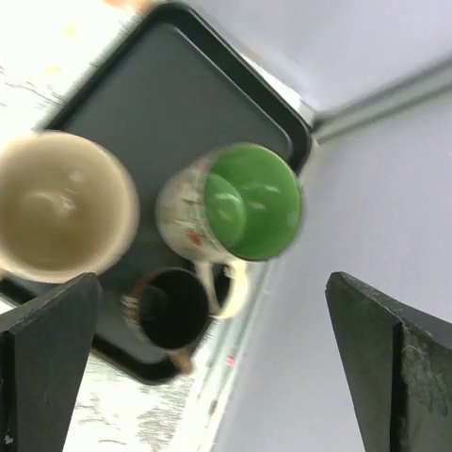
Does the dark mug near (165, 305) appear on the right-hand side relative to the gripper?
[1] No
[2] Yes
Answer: [1]
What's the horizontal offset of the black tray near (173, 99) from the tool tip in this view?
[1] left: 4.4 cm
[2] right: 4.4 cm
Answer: [1]
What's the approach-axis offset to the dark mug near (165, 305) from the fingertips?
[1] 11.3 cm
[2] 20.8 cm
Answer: [1]
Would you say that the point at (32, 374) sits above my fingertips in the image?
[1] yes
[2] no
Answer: [2]
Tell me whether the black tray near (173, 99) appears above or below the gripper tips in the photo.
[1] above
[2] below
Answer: [1]
